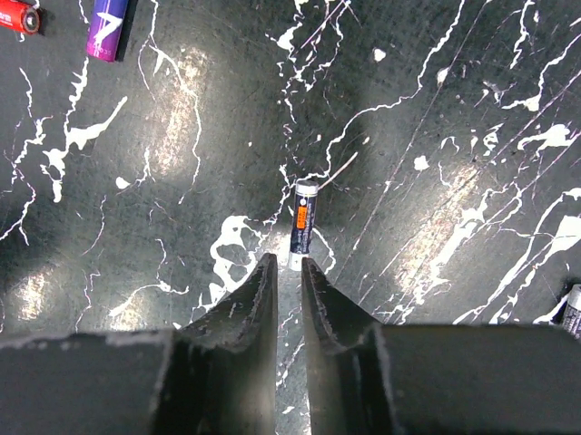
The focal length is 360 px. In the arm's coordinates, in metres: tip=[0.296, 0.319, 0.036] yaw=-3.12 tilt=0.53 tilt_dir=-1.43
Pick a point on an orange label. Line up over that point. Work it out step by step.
Orange label: pixel (301, 215)
Where the gripper would land: (292, 250)
Error right in the image ≈ 0.003 m
Error up in the image ≈ 0.018 m
Image right, in the arm's axes = (cos(yaw), sin(yaw)) = (cos(-3.12), sin(-3.12)) = (-1.000, -0.022)
Image up, in the arm's axes = (-sin(yaw), cos(yaw)) = (0.022, -1.000)
Move = error right × image right + error up × image up = 0.003 × (-1.000, -0.022) + 0.018 × (0.022, -1.000) = (-0.003, -0.018) m
Goal = tip + move = (0.296, 0.319) + (-0.003, -0.018) = (0.293, 0.301) m
Length of the move = √((-0.003)² + (-0.018)²) = 0.018 m
Lined up to begin with (within 0.02 m)? 0.018 < 0.02, so yes
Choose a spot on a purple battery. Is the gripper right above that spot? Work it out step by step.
Purple battery: pixel (107, 13)
Where the gripper would land: (292, 250)
Error right in the image ≈ -0.068 m
Error up in the image ≈ 0.097 m
Image right, in the arm's axes = (cos(yaw), sin(yaw)) = (cos(-3.12), sin(-3.12)) = (-1.000, -0.022)
Image up, in the arm's axes = (-sin(yaw), cos(yaw)) = (0.022, -1.000)
Move = error right × image right + error up × image up = -0.068 × (-1.000, -0.022) + 0.097 × (0.022, -1.000) = (0.070, -0.096) m
Goal = tip + move = (0.296, 0.319) + (0.070, -0.096) = (0.366, 0.223) m
Length of the move = √(0.070² + (-0.096)²) = 0.119 m
Lined up (within 0.02 m)? 0.119 ≥ 0.02, so no
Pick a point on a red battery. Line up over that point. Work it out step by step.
Red battery: pixel (19, 17)
Where the gripper would land: (292, 250)
Error right in the image ≈ -0.101 m
Error up in the image ≈ 0.097 m
Image right, in the arm's axes = (cos(yaw), sin(yaw)) = (cos(-3.12), sin(-3.12)) = (-1.000, -0.022)
Image up, in the arm's axes = (-sin(yaw), cos(yaw)) = (0.022, -1.000)
Move = error right × image right + error up × image up = -0.101 × (-1.000, -0.022) + 0.097 × (0.022, -1.000) = (0.103, -0.095) m
Goal = tip + move = (0.296, 0.319) + (0.103, -0.095) = (0.399, 0.224) m
Length of the move = √(0.103² + (-0.095)²) = 0.140 m
Lined up to begin with (within 0.02 m)? 0.140 ≥ 0.02, so no
